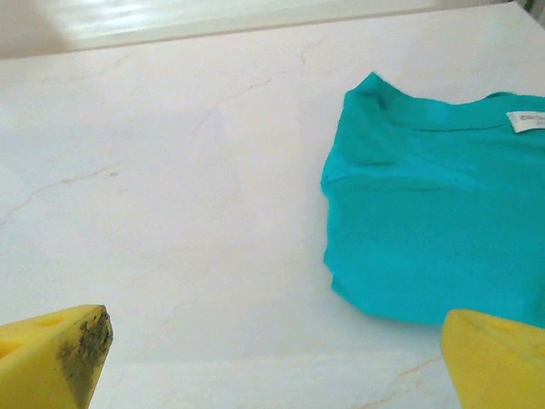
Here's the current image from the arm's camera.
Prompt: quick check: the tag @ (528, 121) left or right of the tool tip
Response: Right

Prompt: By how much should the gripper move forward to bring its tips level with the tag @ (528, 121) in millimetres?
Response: 122 millimetres

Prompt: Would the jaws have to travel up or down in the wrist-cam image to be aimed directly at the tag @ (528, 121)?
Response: Up

